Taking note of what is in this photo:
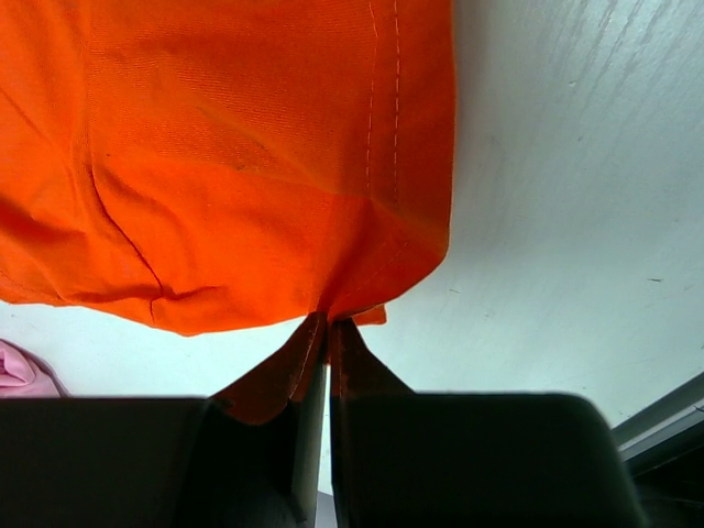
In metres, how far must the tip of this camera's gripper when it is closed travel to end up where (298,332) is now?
0.032

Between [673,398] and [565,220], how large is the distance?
110mm

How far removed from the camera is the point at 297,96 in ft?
0.402

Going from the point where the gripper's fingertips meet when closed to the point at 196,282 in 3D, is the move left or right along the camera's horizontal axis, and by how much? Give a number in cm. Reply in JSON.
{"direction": "left", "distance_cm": 6.6}

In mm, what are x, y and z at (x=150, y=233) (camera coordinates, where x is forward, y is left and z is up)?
(185, 85, 16)

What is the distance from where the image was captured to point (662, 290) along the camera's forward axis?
0.140m

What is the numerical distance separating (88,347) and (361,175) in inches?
11.51

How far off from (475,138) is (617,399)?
145 millimetres

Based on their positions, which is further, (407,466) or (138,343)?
(138,343)

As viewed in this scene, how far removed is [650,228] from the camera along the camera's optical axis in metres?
0.125

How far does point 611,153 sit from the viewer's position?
0.112 metres

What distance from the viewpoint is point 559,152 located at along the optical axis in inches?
4.57

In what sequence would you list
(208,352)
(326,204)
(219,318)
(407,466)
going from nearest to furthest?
(407,466) → (326,204) → (219,318) → (208,352)

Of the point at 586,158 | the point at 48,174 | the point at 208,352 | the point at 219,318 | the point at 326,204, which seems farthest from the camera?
the point at 208,352

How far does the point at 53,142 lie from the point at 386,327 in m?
0.156

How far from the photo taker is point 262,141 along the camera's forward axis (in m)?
0.135

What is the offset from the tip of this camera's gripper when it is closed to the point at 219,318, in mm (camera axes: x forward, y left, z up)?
(65, 58, -7)

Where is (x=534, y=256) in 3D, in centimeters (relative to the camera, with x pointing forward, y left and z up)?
(14.5, -6.3, 0.5)

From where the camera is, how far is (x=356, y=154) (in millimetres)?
132

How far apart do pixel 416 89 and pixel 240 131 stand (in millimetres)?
56

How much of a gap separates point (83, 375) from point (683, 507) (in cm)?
44.1

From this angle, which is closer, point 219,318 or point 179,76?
point 179,76

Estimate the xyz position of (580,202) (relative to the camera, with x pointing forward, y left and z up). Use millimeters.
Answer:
(125, -68, 20)

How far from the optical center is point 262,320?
0.212 metres

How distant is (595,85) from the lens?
4.00 inches

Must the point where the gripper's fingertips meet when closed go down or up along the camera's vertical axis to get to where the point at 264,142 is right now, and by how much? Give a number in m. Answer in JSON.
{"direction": "up", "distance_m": 0.057}

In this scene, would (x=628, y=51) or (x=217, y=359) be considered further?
(x=217, y=359)
